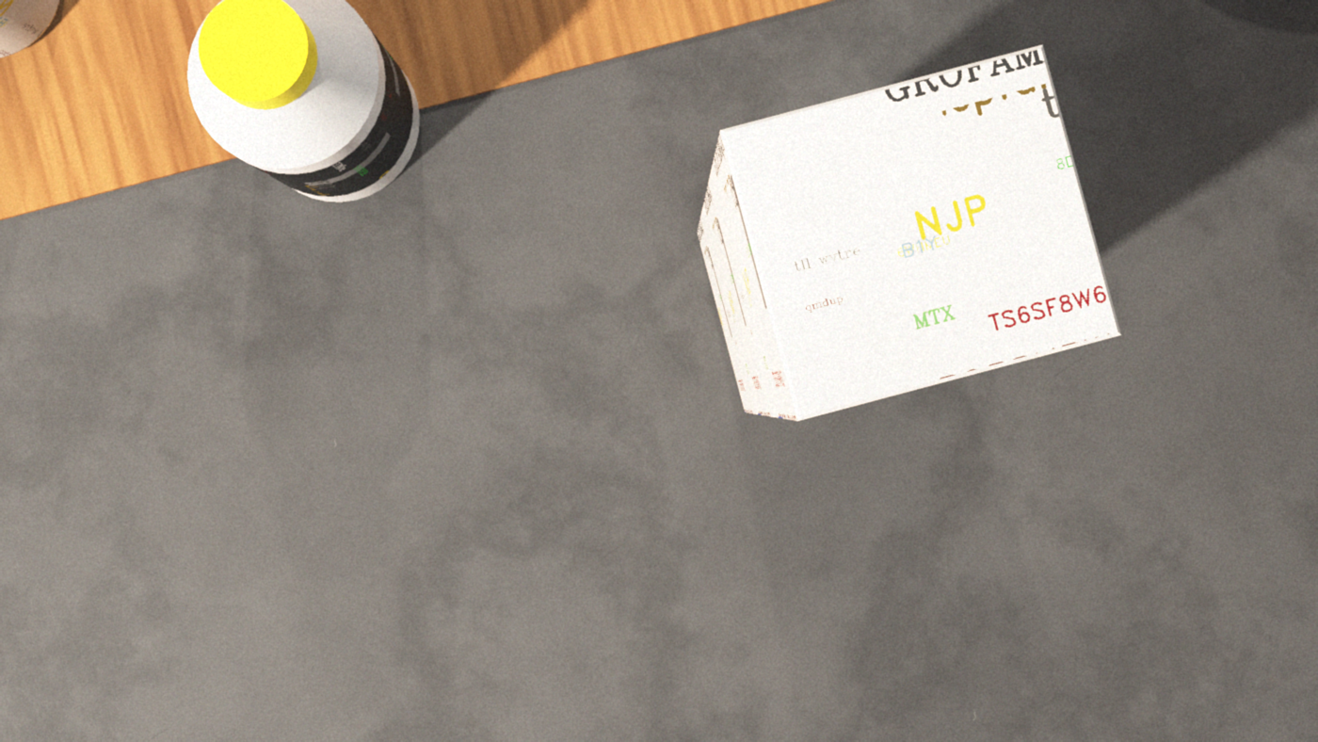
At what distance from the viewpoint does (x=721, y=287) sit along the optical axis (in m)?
0.497

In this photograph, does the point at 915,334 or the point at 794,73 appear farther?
the point at 794,73

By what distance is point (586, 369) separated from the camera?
557mm

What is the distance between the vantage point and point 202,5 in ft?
1.827

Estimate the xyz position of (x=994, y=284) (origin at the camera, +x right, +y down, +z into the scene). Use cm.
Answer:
(7.2, -1.8, 34.3)

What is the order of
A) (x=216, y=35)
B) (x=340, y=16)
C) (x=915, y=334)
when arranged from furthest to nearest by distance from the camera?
(x=340, y=16)
(x=216, y=35)
(x=915, y=334)

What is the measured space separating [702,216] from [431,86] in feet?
0.397

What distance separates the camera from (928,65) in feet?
1.832

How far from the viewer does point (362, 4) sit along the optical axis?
1.827 feet

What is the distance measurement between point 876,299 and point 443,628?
26.5 centimetres

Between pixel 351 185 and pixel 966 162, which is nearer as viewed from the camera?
pixel 966 162

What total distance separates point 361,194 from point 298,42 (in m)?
0.113

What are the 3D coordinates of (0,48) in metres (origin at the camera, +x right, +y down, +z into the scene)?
(-0.222, -0.109, 0.542)

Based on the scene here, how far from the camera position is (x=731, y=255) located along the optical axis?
0.412 m

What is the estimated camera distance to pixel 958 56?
0.558 metres

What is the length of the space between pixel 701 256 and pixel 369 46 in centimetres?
14.2

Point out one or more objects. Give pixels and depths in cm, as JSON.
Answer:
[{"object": "bottle", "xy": [304, 95], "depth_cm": 45.5}]

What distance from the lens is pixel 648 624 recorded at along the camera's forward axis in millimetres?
555
